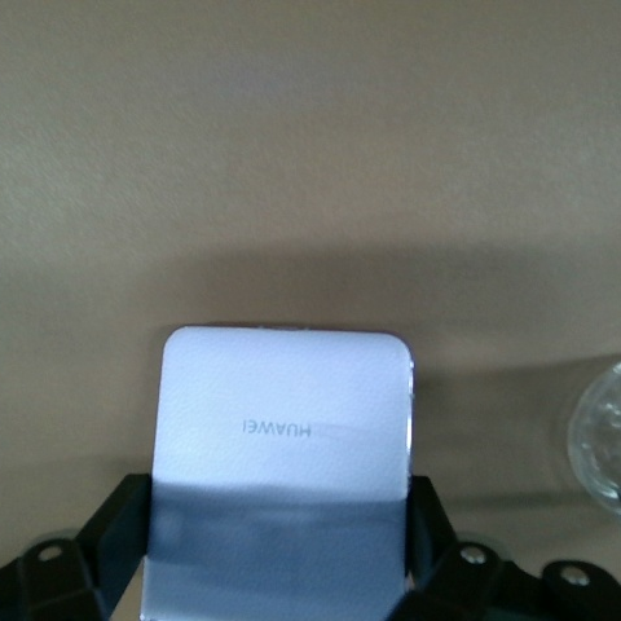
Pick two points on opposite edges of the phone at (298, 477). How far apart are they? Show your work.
Actual span ≈ 7.2 cm
Edge pixels: (152, 471), (408, 483)
Span in pixels = √((408 - 152)² + (483 - 471)²) = 256 px
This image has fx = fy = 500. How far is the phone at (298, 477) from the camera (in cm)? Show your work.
Depth = focal length × actual span / span in pixels = 500 × 7.2 / 256 = 14.1 cm
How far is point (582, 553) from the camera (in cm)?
18.7
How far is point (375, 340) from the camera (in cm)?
14.4
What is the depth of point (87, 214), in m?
0.156
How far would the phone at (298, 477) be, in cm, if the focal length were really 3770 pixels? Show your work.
Depth = focal length × actual span / span in pixels = 3770 × 7.2 / 256 = 106.0 cm
